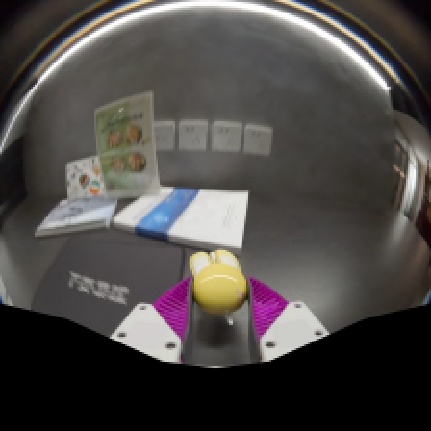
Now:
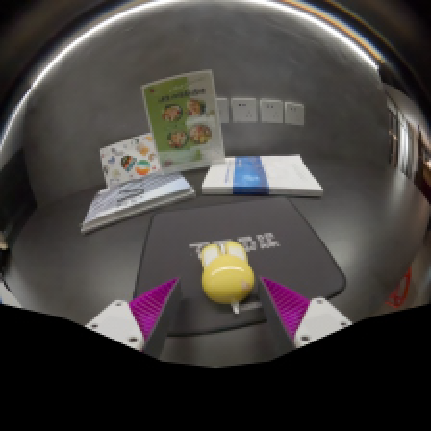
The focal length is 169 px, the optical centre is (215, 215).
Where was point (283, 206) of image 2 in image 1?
[169, 261]
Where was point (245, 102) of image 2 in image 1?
[194, 127]
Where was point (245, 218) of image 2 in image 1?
[120, 264]
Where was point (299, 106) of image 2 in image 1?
[264, 131]
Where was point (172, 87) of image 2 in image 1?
[116, 112]
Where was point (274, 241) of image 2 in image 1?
[123, 298]
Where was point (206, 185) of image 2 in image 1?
[116, 219]
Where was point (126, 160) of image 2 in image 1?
[83, 178]
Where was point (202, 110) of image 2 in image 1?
[139, 137]
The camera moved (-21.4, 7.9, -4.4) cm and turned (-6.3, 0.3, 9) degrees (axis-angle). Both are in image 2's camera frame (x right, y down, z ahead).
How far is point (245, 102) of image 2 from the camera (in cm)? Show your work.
In image 1: (194, 127)
Lens distortion: too large to triangulate
Estimated depth: about 47.6 cm
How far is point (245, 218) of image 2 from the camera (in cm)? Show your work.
In image 1: (120, 264)
Lens distortion: too large to triangulate
Estimated depth: about 31.2 cm
